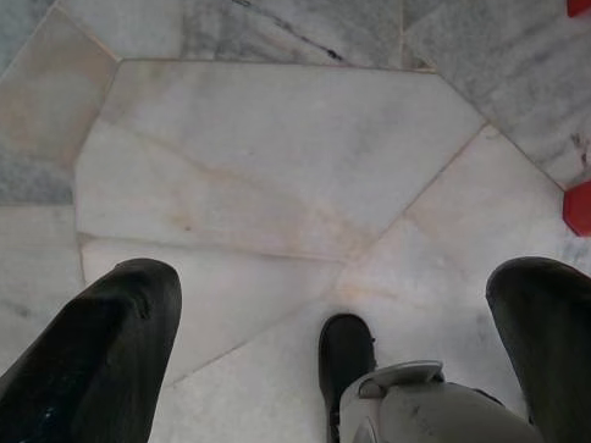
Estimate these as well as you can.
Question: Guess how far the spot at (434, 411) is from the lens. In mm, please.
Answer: 218 millimetres

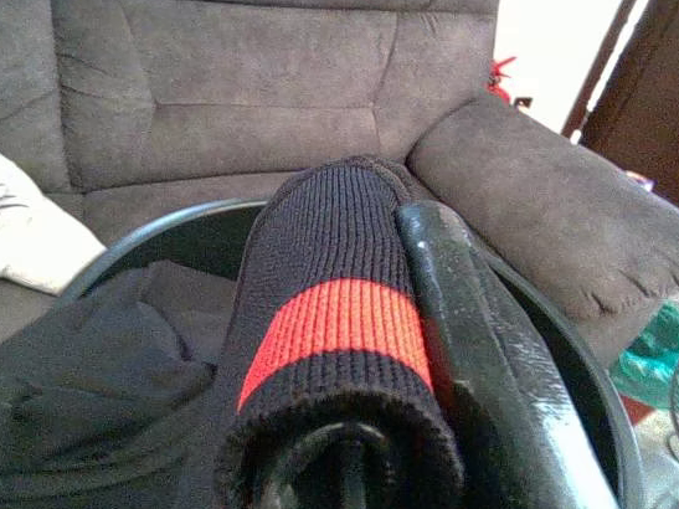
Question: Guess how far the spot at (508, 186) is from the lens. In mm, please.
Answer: 911 millimetres

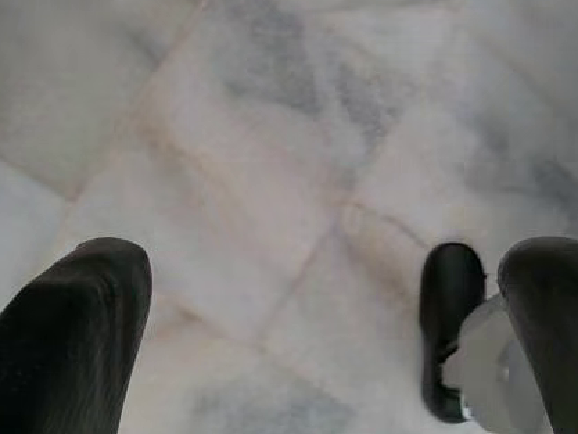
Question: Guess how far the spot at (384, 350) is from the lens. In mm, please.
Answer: 622 millimetres

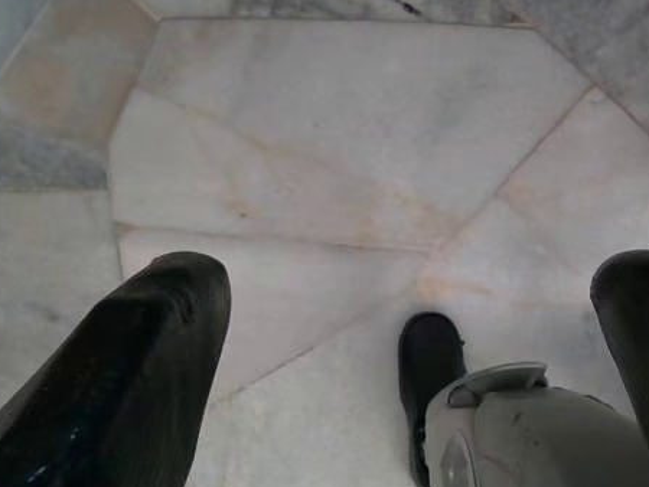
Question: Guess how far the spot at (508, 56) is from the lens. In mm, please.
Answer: 628 millimetres

